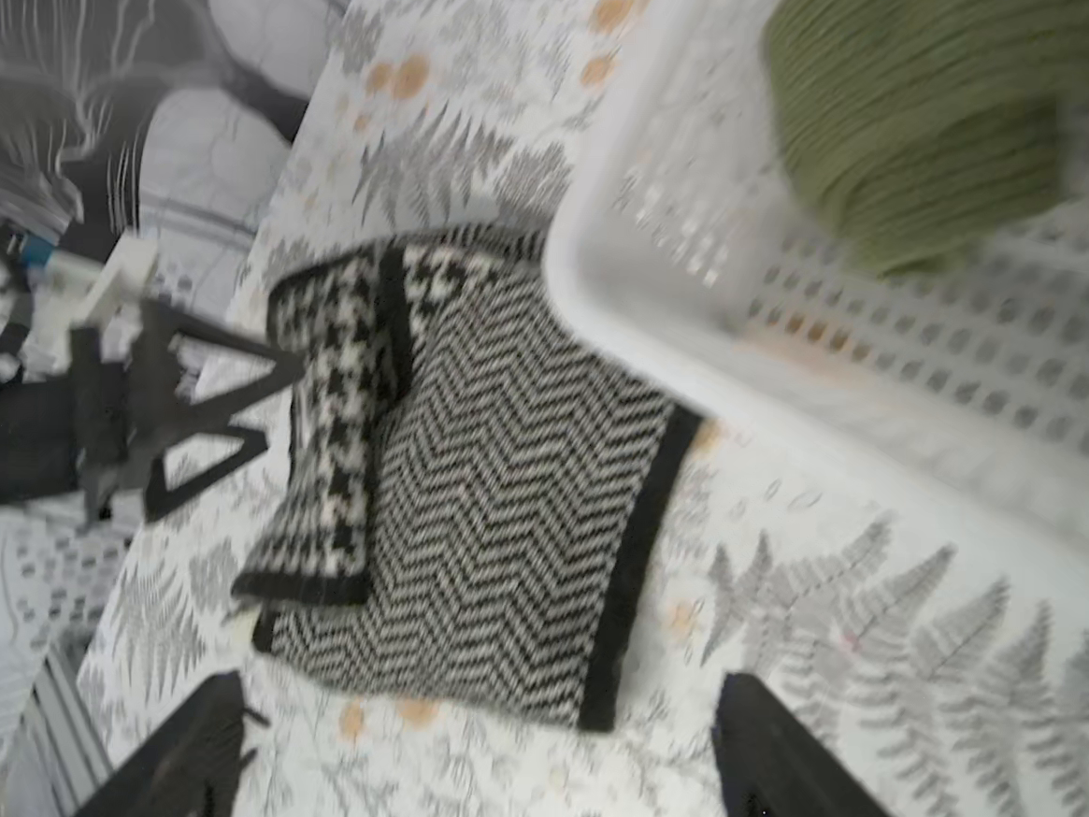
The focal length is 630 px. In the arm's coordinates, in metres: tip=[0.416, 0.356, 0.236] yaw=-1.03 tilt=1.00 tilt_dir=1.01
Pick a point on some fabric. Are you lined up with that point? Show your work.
Fabric: pixel (988, 2)
Spot straight below the gripper: (788, 658)
Gap right in the picture ~ 0.109 m
Gap up in the picture ~ 0.185 m
Picture right, in the arm's axes = (cos(yaw), sin(yaw)) = (cos(-1.03), sin(-1.03)) = (0.515, -0.857)
Picture up, in the arm's axes = (-sin(yaw), cos(yaw)) = (0.857, 0.515)
Move = gap right * picture right + gap up * picture up = 0.109 * (0.515, -0.857) + 0.185 * (0.857, 0.515) = (0.215, 0.002) m
Goal = tip + move = (0.416, 0.356) + (0.215, 0.002) = (0.631, 0.358) m
Length of the move = sqrt(0.215**2 + 0.002**2) = 0.215 m
Lined up (within 0.02 m)? 0.215 >= 0.02, so no
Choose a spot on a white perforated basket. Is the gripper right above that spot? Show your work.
White perforated basket: pixel (976, 391)
Spot straight below the gripper: (788, 658)
Gap right in the picture ~ 0.085 m
Gap up in the picture ~ 0.090 m
Picture right, in the arm's axes = (cos(yaw), sin(yaw)) = (cos(-1.03), sin(-1.03)) = (0.515, -0.857)
Picture up, in the arm's axes = (-sin(yaw), cos(yaw)) = (0.857, 0.515)
Move = gap right * picture right + gap up * picture up = 0.085 * (0.515, -0.857) + 0.090 * (0.857, 0.515) = (0.121, -0.026) m
Goal = tip + move = (0.416, 0.356) + (0.121, -0.026) = (0.537, 0.330) m
Length of the move = sqrt(0.121**2 + (-0.026)**2) = 0.124 m
Lined up (within 0.02 m)? 0.124 >= 0.02, so no
